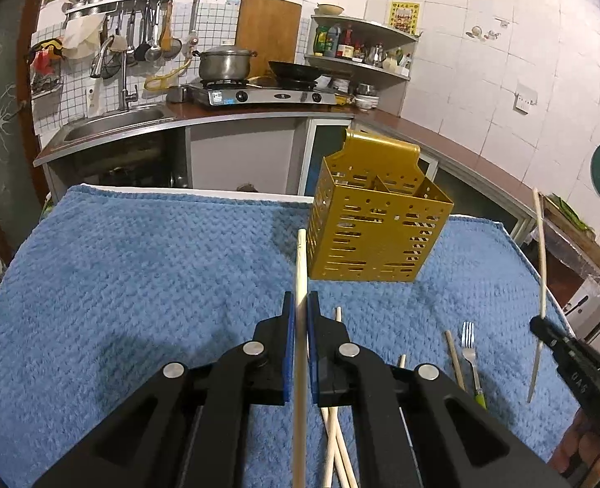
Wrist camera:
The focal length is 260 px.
### Taking depth into account, what's the distance between point (x=241, y=97) and point (x=483, y=366)?
(A) 69.3 cm (B) 113.6 cm
B

### In terms of depth, which comes first from the camera: point (x=331, y=66) or point (x=458, y=116)?
(A) point (x=458, y=116) (B) point (x=331, y=66)
A

### camera to point (x=241, y=97) distance pls
(A) 57.4 cm (B) 92.5 cm
B

### Now determine: point (x=306, y=78) or point (x=472, y=289), which is farther from the camera?
(A) point (x=472, y=289) (B) point (x=306, y=78)
B

### Checking: how far is point (x=472, y=289) from point (x=331, y=66)?
(A) 180.5 cm (B) 104.6 cm (C) 311.4 cm (D) 537.4 cm
A

### the depth at point (x=353, y=96)?
(A) 244.1 cm (B) 384.8 cm (C) 98.3 cm (D) 154.9 cm
D

### Estimate how far from the lens point (x=483, y=366) is.
(A) 48.3 cm (B) 99.5 cm (C) 23.4 cm
C

